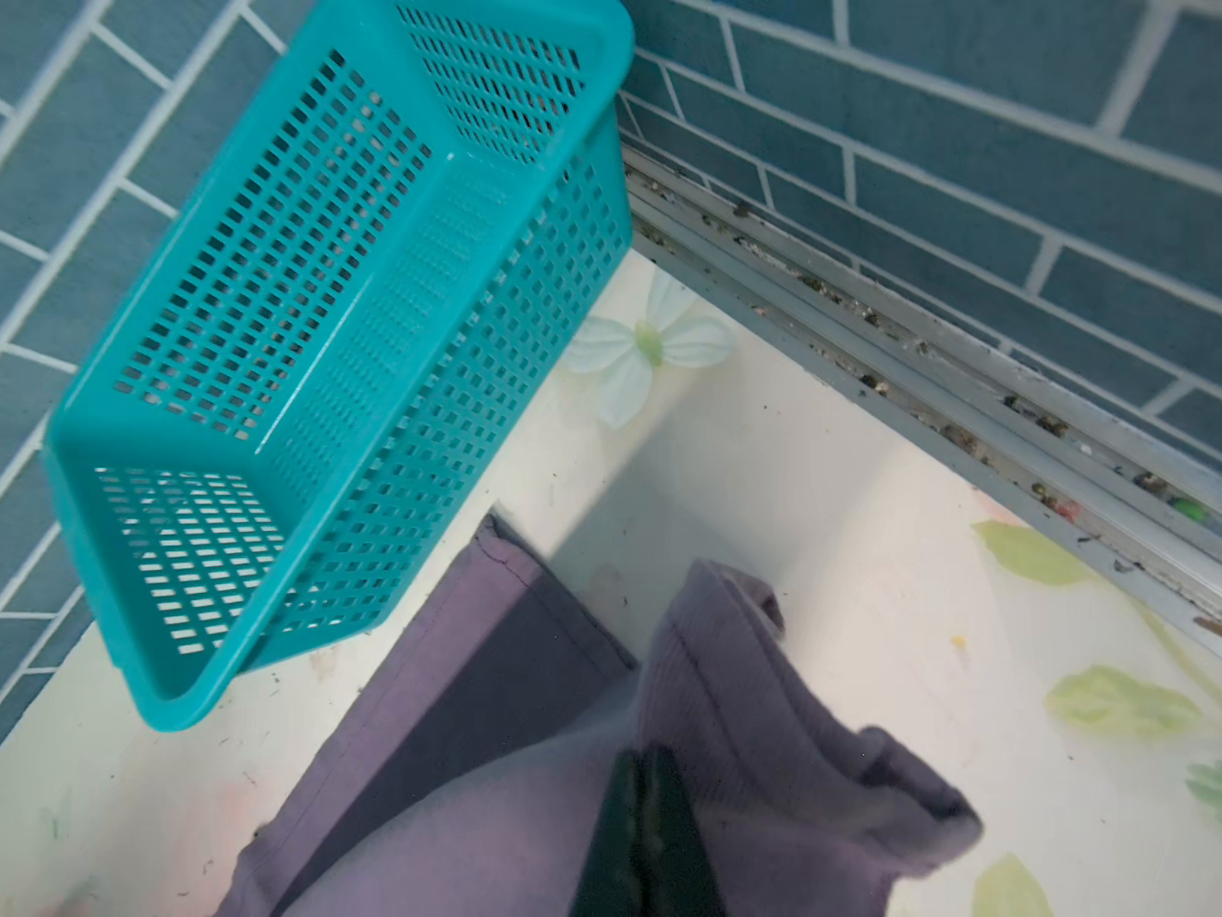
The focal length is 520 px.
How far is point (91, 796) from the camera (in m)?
0.387
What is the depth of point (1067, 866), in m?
0.180
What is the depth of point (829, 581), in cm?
23.3
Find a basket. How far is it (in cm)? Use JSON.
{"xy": [154, 682], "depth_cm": 22.6}
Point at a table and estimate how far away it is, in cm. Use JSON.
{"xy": [807, 490], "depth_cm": 24.6}
